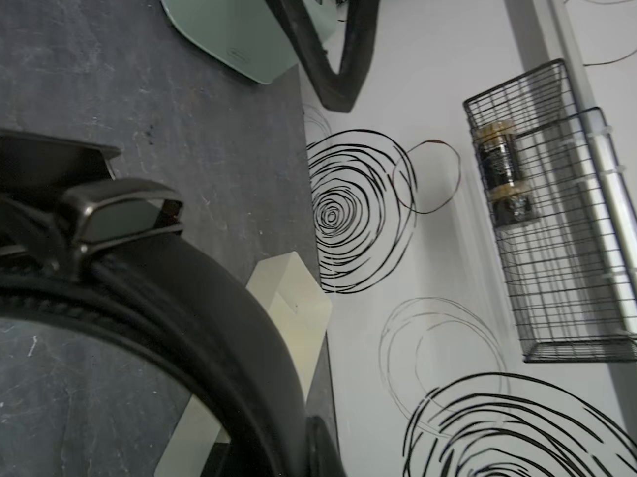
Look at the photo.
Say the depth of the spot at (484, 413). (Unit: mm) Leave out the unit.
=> 529
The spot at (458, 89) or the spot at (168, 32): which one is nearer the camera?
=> spot at (168, 32)
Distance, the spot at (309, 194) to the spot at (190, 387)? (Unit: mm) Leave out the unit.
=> 629
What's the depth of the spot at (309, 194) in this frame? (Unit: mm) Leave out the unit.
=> 677
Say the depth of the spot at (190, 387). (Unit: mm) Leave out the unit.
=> 58
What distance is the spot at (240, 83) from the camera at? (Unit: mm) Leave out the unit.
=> 562
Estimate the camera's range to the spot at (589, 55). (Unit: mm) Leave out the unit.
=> 527
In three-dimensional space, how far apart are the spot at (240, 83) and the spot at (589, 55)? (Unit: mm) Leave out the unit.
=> 519
